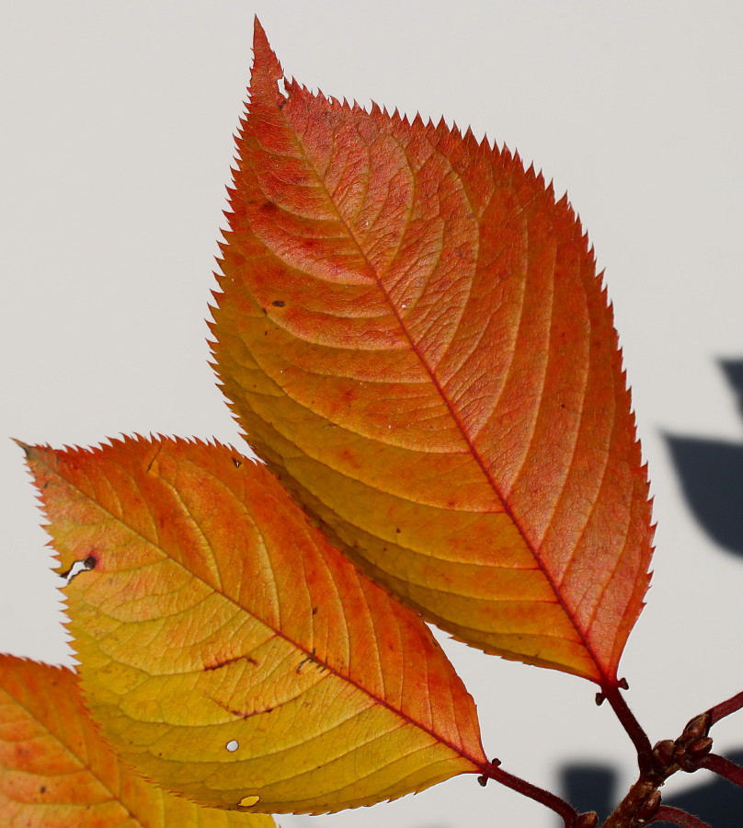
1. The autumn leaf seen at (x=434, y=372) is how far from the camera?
~16.5 centimeters
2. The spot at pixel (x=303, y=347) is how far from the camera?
~16.3 centimeters
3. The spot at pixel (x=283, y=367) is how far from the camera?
~16.4 centimeters
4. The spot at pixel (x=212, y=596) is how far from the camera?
~16.8 centimeters
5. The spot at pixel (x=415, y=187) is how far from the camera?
~16.2 centimeters
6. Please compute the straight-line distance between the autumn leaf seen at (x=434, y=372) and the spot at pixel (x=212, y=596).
~4.3 centimeters
